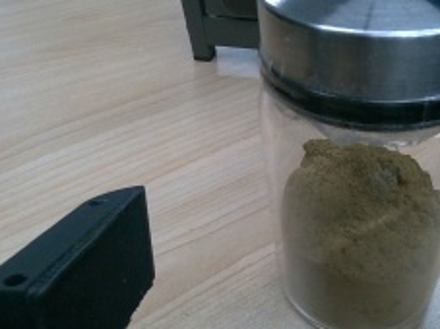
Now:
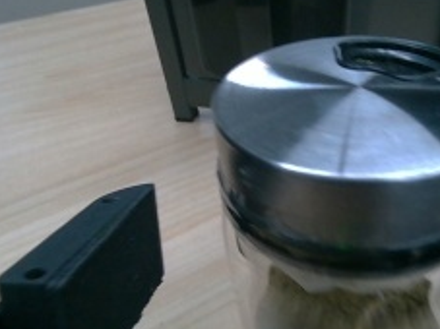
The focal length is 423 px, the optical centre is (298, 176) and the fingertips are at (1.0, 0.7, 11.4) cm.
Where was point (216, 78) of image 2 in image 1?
[234, 16]
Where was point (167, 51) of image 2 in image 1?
out of view
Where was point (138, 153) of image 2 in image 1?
[160, 88]
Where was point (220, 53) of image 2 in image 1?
out of view
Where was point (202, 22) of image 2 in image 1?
out of view
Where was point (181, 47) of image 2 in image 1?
out of view
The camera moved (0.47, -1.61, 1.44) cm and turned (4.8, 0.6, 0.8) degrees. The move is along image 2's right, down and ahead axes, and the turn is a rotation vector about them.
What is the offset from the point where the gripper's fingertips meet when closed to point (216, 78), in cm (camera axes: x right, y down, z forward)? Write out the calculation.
Match in image 1: (234, 16)
Lens distortion: small
Without the rotation = (234, 16) rotated by (-4.8, -0.6, -0.8) degrees = (229, 56)
Disparity in y = 56 − 78 = -22 px
Pixels from centre = 56 − 176 = -120 px
Depth = (focal length × move down − pixels from centre × move ahead) ÷ disparity = (423 × (-1.61) − (-120) × 1.44) ÷ (-22) = (-681.03 − (-172.8)) ÷ (-22) = -508.23 ÷ (-22) = 23.1 cm
Right of the camera = (x − centre x) × depth ÷ focal length = (216 − 298) × 23.1 ÷ 423 = -4.5 cm
Down from the camera = (y − centre y) × depth ÷ focal length = (78 − 176) × 23.1 ÷ 423 = -5.4 cm
From the fingertips = (right, down, depth) − fingertips = (-4.5, -5.4, 23.1) − (1.0, 0.7, 11.4) = (-5.5, -6.1, 11.7) cm
Between the fingers? no
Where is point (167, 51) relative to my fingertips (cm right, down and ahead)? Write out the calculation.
Match in image 1: out of view, so can't triangulate
Depth by eye ≈ 21.7 cm
Right of the camera = (x − centre x) × depth ÷ focal length = (167 − 298) × 21.7 ÷ 423 = -6.7 cm
Down from the camera = (y − centre y) × depth ÷ focal length = (51 − 176) × 21.7 ÷ 423 = -6.4 cm
From the fingertips = (right, down, depth) − fingertips = (-6.7, -6.4, 21.7) − (1.0, 0.7, 11.4) = (-7.7, -7.1, 10.3) cm
Between the fingers? no
